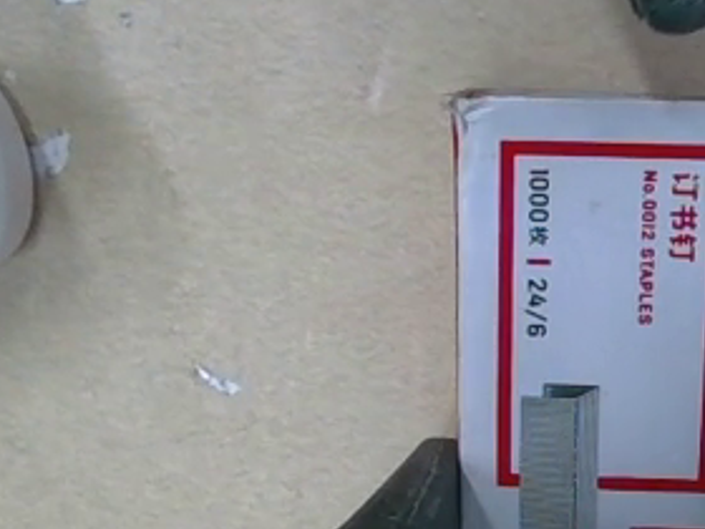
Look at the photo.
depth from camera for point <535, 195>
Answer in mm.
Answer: 130 mm
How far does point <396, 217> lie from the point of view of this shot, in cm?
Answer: 15 cm
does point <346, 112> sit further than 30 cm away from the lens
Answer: No
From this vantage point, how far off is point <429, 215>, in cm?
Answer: 15 cm
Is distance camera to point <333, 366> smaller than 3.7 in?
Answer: No
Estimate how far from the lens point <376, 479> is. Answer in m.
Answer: 0.16 m
